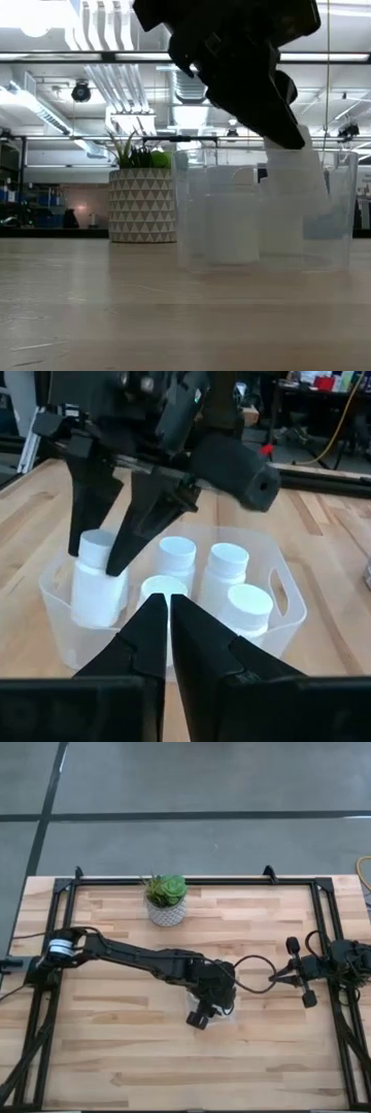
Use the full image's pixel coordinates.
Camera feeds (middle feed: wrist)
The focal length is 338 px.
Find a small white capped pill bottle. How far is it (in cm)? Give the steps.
Pixel: (92, 582)
Opposite edges: (99, 529), (99, 628)
Size in the image = 628 - 529 = 99 px
Actual size: about 7.4 cm
Distance from the camera = focal length * actual size / size in the image = 338 * 7.4 / 99 = 25.3 cm
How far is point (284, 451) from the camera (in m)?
3.81
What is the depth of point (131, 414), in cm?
19.7
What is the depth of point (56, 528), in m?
0.48
